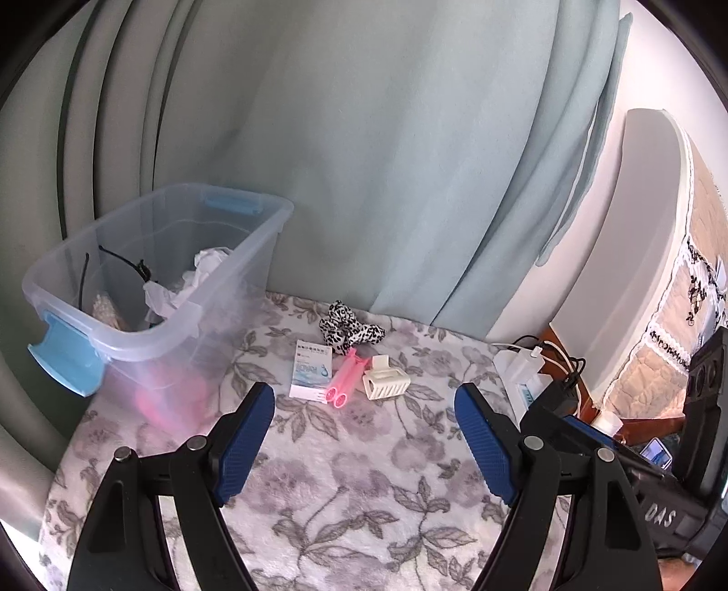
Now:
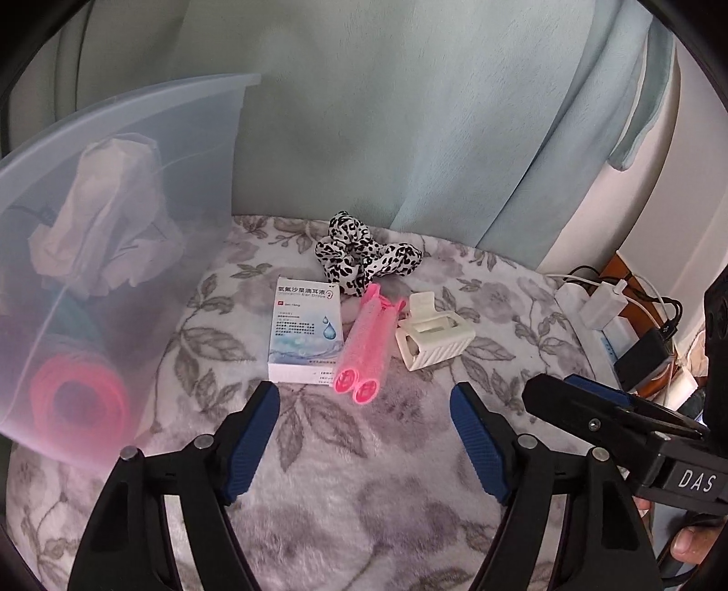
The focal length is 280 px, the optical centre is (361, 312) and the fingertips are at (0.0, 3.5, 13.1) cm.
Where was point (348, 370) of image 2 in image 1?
[332, 388]
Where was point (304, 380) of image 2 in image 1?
[308, 397]
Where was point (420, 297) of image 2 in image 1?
[380, 358]
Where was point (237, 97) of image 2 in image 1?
[279, 227]
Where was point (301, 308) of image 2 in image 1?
[310, 359]
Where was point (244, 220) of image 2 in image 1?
[272, 296]
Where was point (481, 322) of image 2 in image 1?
[423, 376]
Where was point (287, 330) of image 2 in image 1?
[302, 369]
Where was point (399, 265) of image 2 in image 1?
[369, 338]
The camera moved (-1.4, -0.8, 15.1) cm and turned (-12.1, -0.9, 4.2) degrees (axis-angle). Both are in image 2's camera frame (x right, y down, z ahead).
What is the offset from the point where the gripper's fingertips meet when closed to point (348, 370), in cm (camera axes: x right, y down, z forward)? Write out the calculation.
Match in image 1: (332, 388)
Lens distortion: too large to triangulate
Estimated depth ≈ 13.6 cm
Right of the camera = (x - centre x) * depth / focal length = (348 - 361) * 13.6 / 280 = -0.6 cm
Down from the camera = (y - centre y) * depth / focal length = (370 - 312) * 13.6 / 280 = 2.8 cm
From the fingertips = (right, down, depth) - fingertips = (-0.6, 2.8, 13.6) - (0.0, 3.5, 13.1) = (-0.6, -0.7, 0.5) cm
Would closing now pinch that exact spot? maybe
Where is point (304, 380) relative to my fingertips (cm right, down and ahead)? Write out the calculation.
Match in image 1: (308, 397)
Lens distortion: too large to triangulate
Estimated depth ≈ 17.0 cm
Right of the camera ≈ -3.6 cm
Down from the camera ≈ 4.3 cm
From the fingertips = (right, down, depth) - fingertips = (-3.6, 4.3, 17.0) - (0.0, 3.5, 13.1) = (-3.6, 0.8, 3.9) cm
Would closing now pinch that exact spot? no
